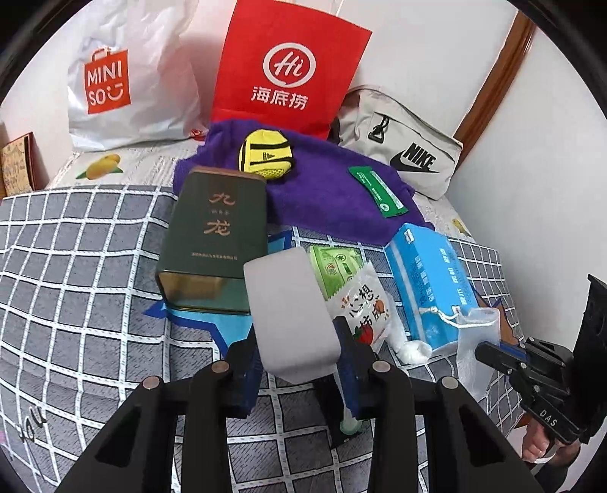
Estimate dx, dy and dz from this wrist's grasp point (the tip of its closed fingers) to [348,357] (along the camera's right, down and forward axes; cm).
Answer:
(1.9, 0.2, -4.6)

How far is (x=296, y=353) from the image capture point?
0.080 m

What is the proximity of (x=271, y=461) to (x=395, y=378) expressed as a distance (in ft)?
0.434

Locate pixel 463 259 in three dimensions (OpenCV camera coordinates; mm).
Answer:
(310, -8, 365)

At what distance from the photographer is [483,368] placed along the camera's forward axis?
152 millimetres

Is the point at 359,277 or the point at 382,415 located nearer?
the point at 382,415

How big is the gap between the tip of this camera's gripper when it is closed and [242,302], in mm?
63

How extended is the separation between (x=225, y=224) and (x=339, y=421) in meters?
0.179

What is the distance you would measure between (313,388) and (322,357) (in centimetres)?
11.0

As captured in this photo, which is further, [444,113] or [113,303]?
[444,113]

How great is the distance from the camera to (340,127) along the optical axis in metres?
0.415

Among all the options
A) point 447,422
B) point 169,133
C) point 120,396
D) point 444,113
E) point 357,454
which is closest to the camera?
point 447,422

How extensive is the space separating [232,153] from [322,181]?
148 mm

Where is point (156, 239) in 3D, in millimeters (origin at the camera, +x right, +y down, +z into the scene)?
(-140, -23, 196)

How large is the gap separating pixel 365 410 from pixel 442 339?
0.171m

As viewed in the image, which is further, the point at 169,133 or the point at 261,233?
the point at 169,133

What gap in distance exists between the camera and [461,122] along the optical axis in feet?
1.710

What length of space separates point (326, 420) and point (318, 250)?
153 millimetres

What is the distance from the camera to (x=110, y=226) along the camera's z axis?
18.3 centimetres

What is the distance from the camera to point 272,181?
0.983 feet

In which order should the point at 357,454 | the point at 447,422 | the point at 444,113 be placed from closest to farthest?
the point at 447,422 → the point at 357,454 → the point at 444,113

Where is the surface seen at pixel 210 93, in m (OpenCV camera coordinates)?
(-0.163, -0.311, 0.320)

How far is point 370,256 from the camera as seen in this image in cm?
28.7

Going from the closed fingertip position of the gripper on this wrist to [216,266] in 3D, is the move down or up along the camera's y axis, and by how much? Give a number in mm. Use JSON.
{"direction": "up", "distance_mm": 33}

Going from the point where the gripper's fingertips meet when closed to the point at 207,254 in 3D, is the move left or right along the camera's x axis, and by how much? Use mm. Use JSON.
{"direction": "left", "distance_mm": 61}

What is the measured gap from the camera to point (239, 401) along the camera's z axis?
6.6cm

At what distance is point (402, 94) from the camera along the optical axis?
17.55 inches
